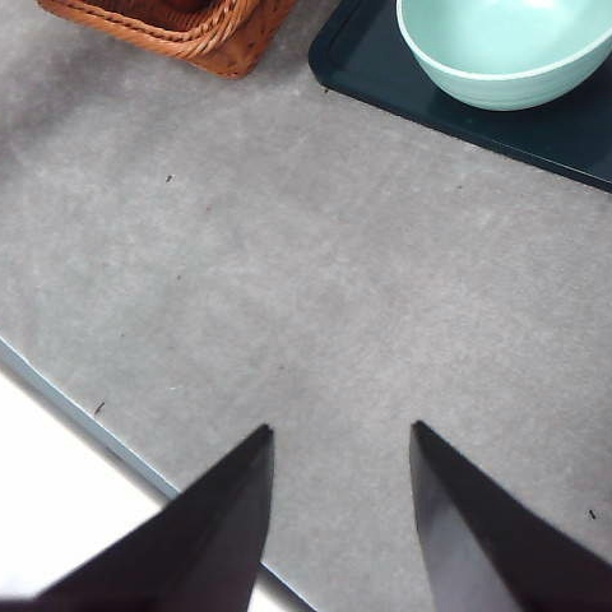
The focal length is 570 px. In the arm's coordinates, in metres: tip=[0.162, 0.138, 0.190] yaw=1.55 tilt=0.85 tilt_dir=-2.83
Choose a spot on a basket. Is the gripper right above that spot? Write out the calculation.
Basket: at (222, 37)
Where the gripper would land: (461, 508)
Error right in the image ≈ -0.110 m
Error up in the image ≈ 0.261 m
Image right, in the arm's axes = (cos(yaw), sin(yaw)) = (cos(1.55), sin(1.55)) = (0.021, 1.000)
Image up, in the arm's axes = (-sin(yaw), cos(yaw)) = (-1.000, 0.021)
Move = error right × image right + error up × image up = -0.110 × (0.021, 1.000) + 0.261 × (-1.000, 0.021) = (-0.263, -0.105) m
Target = tip + move = (0.162, 0.138) + (-0.263, -0.105) = (-0.101, 0.033) m
Length of the move = √((-0.263)² + (-0.105)²) = 0.283 m
Lined up (within 0.02 m)? 0.283 ≥ 0.02, so no
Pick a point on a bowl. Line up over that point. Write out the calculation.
Bowl: at (497, 54)
Where the gripper would land: (461, 508)
Error right in the image ≈ 0.043 m
Error up in the image ≈ 0.254 m
Image right, in the arm's axes = (cos(yaw), sin(yaw)) = (cos(1.55), sin(1.55)) = (0.021, 1.000)
Image up, in the arm's axes = (-sin(yaw), cos(yaw)) = (-1.000, 0.021)
Move = error right × image right + error up × image up = 0.043 × (0.021, 1.000) + 0.254 × (-1.000, 0.021) = (-0.253, 0.048) m
Target = tip + move = (0.162, 0.138) + (-0.253, 0.048) = (-0.091, 0.186) m
Length of the move = √((-0.253)² + 0.048²) = 0.258 m
Lined up already (within 0.02 m)? 0.258 ≥ 0.02, so no
